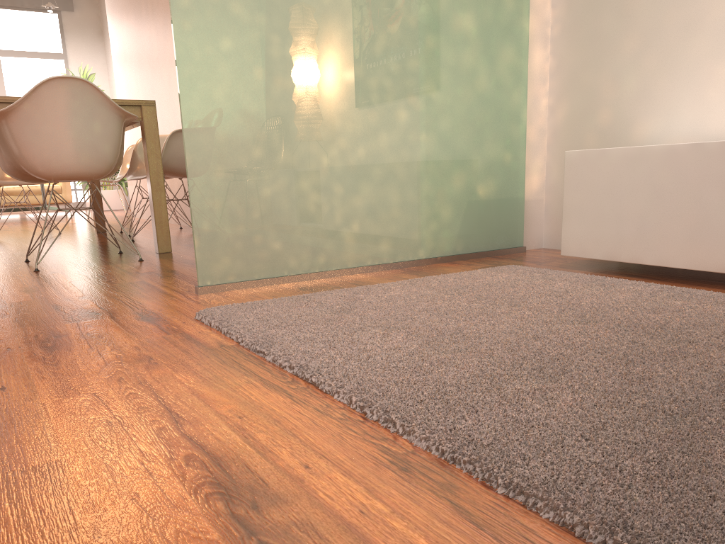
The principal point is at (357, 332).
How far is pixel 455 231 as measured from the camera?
8.95ft

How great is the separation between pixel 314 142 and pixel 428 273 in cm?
66

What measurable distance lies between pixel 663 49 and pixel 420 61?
934 millimetres

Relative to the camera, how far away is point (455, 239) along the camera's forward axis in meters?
2.74

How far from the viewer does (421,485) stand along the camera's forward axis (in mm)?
789

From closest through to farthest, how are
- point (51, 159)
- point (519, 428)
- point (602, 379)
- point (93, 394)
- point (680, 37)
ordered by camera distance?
1. point (519, 428)
2. point (602, 379)
3. point (93, 394)
4. point (680, 37)
5. point (51, 159)

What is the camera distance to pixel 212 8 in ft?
6.65

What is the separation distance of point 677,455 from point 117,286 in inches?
83.8

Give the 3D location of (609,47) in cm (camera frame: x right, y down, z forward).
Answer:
(105, -119, 261)

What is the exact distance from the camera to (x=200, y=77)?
80.6 inches

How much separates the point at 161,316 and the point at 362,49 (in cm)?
127

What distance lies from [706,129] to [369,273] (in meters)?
1.37

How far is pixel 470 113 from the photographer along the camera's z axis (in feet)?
8.69

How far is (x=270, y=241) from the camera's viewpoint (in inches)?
89.9

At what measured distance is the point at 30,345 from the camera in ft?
5.15

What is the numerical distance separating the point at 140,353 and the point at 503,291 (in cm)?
107

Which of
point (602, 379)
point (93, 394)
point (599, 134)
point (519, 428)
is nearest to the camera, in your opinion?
point (519, 428)

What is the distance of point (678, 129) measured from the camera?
7.93 ft

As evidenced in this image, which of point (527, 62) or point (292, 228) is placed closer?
point (292, 228)

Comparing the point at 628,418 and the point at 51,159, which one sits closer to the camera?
the point at 628,418

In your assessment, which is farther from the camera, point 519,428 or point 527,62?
point 527,62

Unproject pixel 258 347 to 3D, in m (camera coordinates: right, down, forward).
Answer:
(-0.23, 0.03, 1.41)

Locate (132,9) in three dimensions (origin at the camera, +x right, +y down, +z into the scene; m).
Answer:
(-2.16, -3.10, 6.00)
